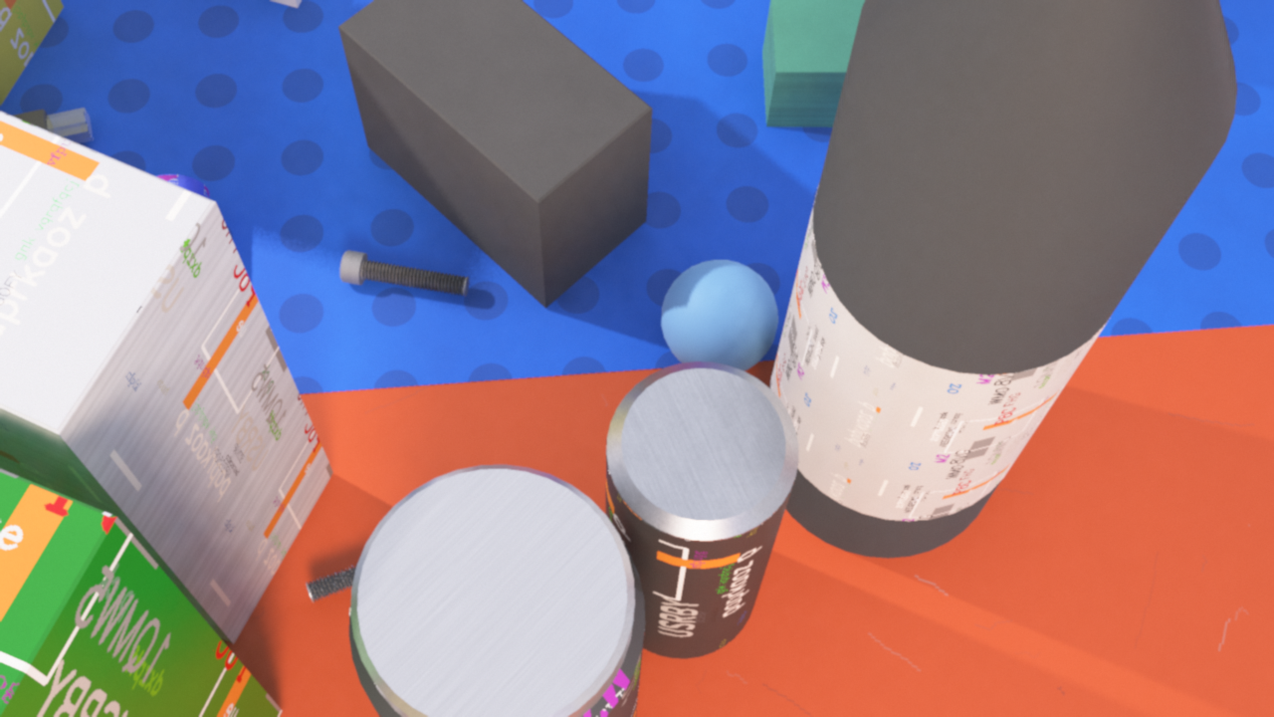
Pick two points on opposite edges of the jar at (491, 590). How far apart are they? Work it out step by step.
Real size ≈ 7.3 cm
Endpoints: (351, 590), (641, 590)
Size in pixels = 641 − 351 = 290 px
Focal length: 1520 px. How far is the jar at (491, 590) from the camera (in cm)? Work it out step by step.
Distance from the camera = focal length × real size ÷ size in pixels = 1520 × 7.3 ÷ 290 = 38.3 cm
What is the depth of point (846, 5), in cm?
60.0
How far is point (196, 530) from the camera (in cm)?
45.2
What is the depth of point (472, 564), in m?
0.385
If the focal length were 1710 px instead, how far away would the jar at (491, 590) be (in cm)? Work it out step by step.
Distance from the camera = focal length × real size ÷ size in pixels = 1710 × 7.3 ÷ 290 = 43.0 cm
